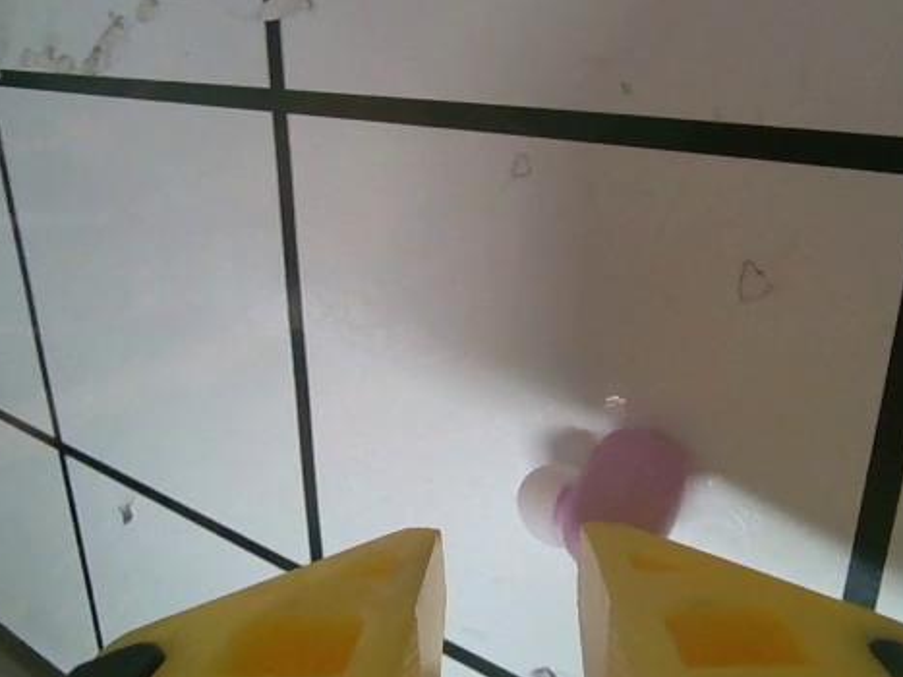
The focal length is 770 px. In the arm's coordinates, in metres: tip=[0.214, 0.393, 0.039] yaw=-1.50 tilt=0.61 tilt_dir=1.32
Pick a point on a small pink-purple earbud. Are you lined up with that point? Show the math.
Small pink-purple earbud: pixel (627, 478)
Spot straight below the gripper: (580, 498)
Offset right in the image ≈ 0.006 m
Offset up in the image ≈ 0.005 m
Image right, in the arm's axes = (cos(yaw), sin(yaw)) = (cos(-1.50), sin(-1.50)) = (0.071, -0.997)
Image up, in the arm's axes = (-sin(yaw), cos(yaw)) = (0.997, 0.071)
Move = offset right * image right + offset up * image up = 0.006 * (0.071, -0.997) + 0.005 * (0.997, 0.071) = (0.005, -0.006) m
Goal = tip + move = (0.214, 0.393) + (0.005, -0.006) = (0.219, 0.387) m
Length of the move = sqrt(0.005^2 + (-0.006)^2) = 0.008 m
Lined up (within 0.02 m)? 0.008 < 0.02, so yes
